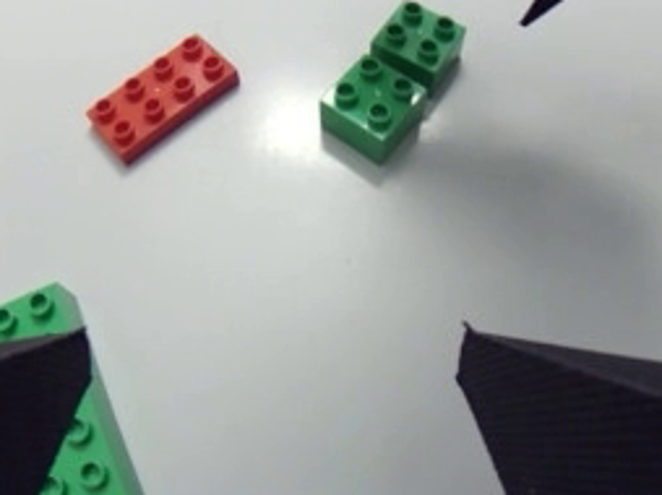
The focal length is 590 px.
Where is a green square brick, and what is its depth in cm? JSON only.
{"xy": [376, 102], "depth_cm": 22.3}
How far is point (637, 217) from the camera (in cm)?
21.3
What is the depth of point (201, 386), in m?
0.202
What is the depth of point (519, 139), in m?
0.235
